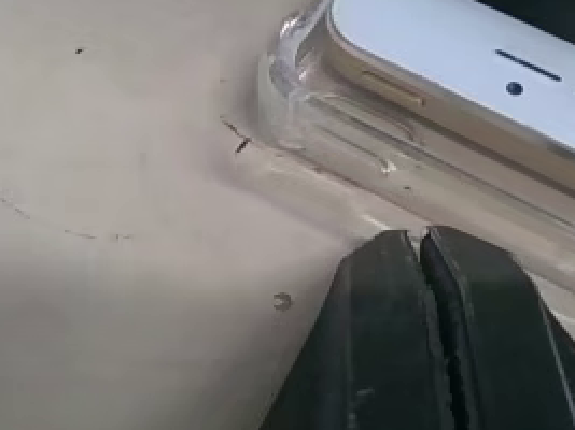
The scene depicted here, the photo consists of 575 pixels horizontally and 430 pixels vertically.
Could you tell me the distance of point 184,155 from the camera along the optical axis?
109 millimetres

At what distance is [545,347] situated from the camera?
0.242 feet

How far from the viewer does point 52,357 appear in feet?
0.31

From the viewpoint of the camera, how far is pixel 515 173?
0.343 feet

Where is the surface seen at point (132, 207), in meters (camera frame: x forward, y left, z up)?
(0.104, 0.019, 0.001)

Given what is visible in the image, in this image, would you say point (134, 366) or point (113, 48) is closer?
point (134, 366)

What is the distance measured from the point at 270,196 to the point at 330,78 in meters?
0.02

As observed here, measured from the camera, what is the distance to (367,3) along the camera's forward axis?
11.4 cm

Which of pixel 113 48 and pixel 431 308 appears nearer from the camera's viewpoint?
pixel 431 308

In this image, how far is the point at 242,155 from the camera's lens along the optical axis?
109 mm

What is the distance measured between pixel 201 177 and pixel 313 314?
0.02 metres

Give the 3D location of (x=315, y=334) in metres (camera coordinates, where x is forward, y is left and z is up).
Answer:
(0.083, -0.003, -0.012)

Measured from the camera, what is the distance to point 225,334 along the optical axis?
0.10 meters

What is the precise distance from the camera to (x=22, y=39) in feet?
0.38

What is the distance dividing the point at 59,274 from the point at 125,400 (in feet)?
0.06

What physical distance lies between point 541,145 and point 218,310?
0.144 feet

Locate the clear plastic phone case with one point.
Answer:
[309,104]
